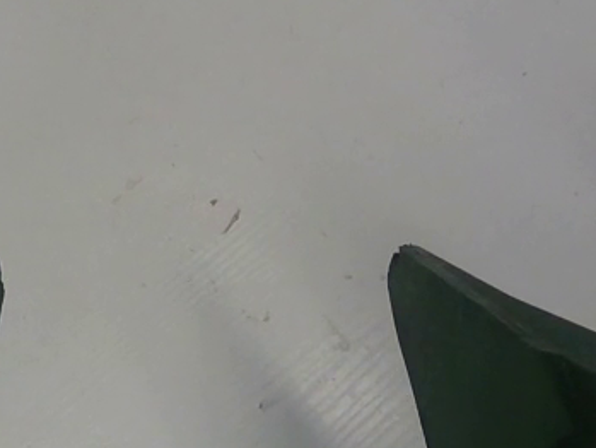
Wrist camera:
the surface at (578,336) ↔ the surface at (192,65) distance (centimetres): 33.8
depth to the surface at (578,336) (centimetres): 10.2
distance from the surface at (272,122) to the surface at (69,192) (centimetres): 13.1
